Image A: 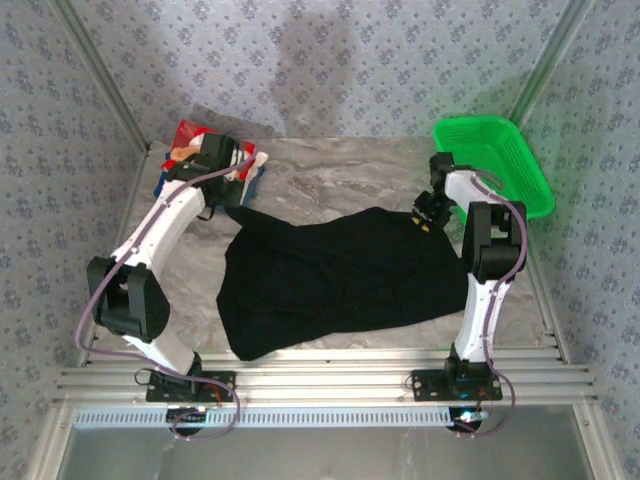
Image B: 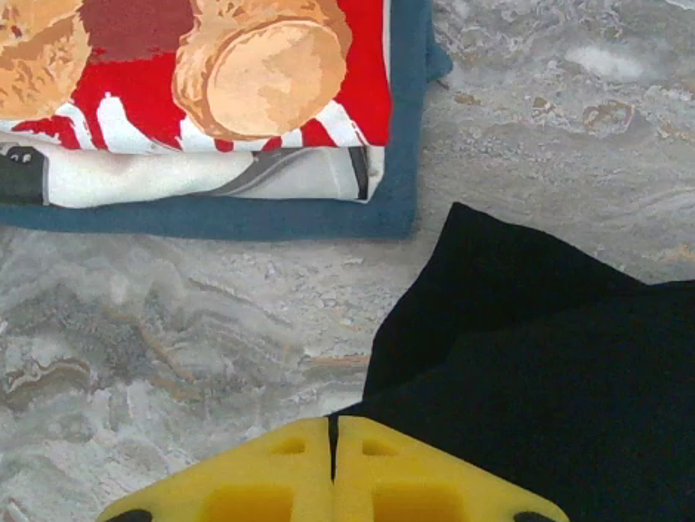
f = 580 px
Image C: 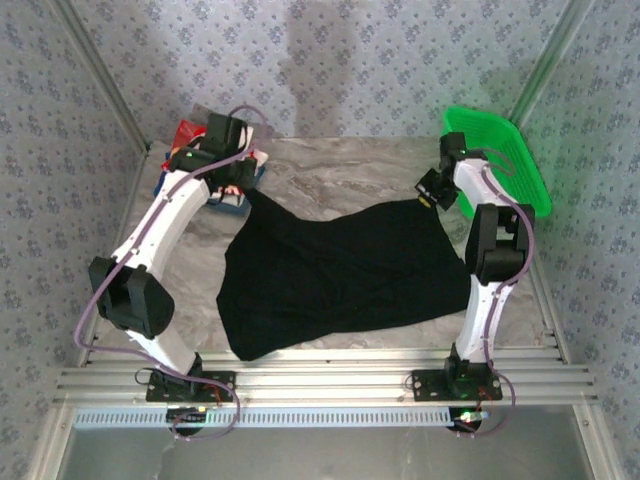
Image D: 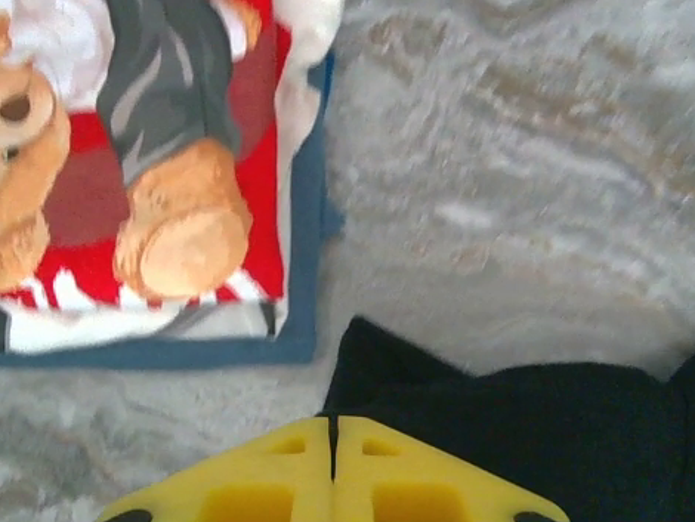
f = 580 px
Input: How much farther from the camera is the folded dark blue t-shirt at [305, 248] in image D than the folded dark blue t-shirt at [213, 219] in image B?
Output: 0.063 meters
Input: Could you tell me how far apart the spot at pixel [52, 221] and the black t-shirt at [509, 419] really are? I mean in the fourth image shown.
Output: 0.227 meters
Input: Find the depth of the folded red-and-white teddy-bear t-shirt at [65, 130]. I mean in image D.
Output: 0.247 meters
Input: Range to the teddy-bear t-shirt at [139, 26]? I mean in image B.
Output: 0.182 meters
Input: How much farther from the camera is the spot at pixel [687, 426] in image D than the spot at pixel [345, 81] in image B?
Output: 0.100 meters
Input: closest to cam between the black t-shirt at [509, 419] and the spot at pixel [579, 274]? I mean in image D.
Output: the black t-shirt at [509, 419]
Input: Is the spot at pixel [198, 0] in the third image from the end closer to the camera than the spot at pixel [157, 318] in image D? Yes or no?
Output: yes
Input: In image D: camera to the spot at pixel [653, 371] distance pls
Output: 0.314 meters
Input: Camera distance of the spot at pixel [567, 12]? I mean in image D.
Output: 0.356 meters
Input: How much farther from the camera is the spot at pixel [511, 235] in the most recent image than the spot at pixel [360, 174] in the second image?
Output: 0.100 meters
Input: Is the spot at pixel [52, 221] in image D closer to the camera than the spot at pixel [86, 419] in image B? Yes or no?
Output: yes
